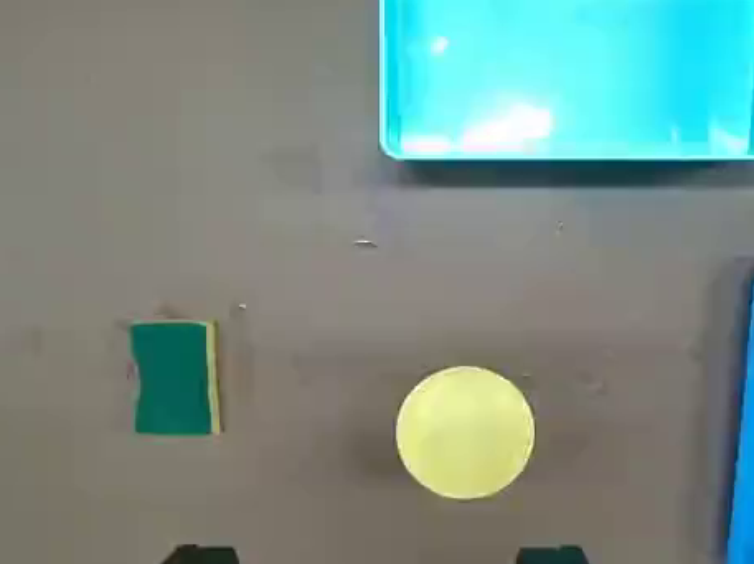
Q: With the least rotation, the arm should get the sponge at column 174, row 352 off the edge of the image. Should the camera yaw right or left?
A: right
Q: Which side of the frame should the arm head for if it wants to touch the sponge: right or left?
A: left
